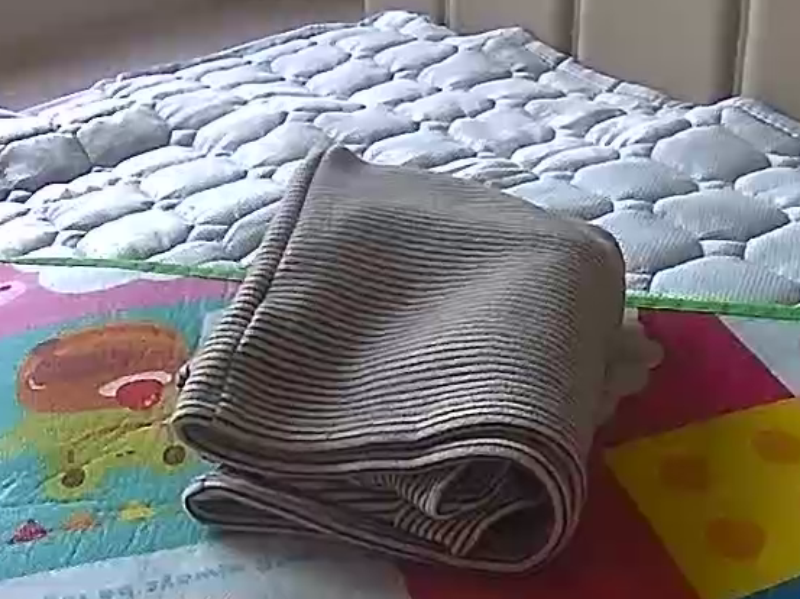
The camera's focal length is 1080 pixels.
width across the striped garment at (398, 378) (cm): 14.7
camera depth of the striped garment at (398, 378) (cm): 38.2
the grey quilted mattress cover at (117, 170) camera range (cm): 73.2
